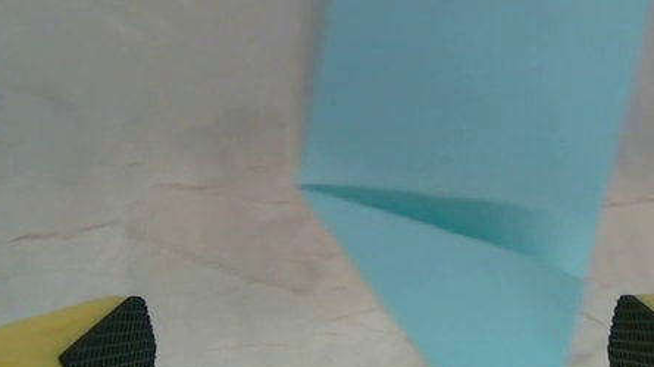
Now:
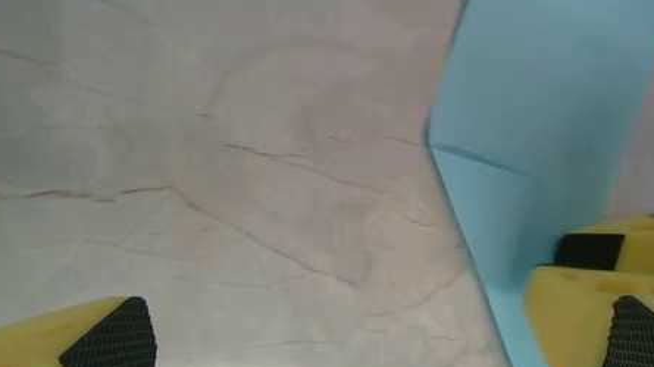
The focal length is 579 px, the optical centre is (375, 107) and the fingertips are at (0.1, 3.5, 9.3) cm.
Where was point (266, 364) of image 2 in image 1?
[228, 366]
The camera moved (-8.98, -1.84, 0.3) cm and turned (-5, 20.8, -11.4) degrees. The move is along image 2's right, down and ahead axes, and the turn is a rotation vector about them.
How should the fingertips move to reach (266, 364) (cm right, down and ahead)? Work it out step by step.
Same point in image 1: (228, 366)
Lens distortion: small
With the camera's turn undone = (228, 366) rotated by (5, -20.8, 11.4) degrees = (-75, 289)
Disparity in x = -75 - 266 = -341 px
Pixels from centre = -75 - 375 = -450 px
Depth = (focal length * move right - pixels from centre * move ahead) / disparity = (579 * (-8.98) - (-450) * 0.3) / (-341) = (-5199.42 - (-135)) / (-341) = -5064.42 / (-341) = 14.9 cm
Right of the camera = (x - centre x) * depth / focal length = (266 - 375) * 14.9 / 579 = -2.8 cm
Down from the camera = (y - centre y) * depth / focal length = (364 - 107) * 14.9 / 579 = 6.6 cm
Offset = (right, down, depth) - fingertips = (-2.8, 6.6, 14.9) - (0.1, 3.5, 9.3) = (-2.9, 3.1, 5.6) cm
Between the fingers? no
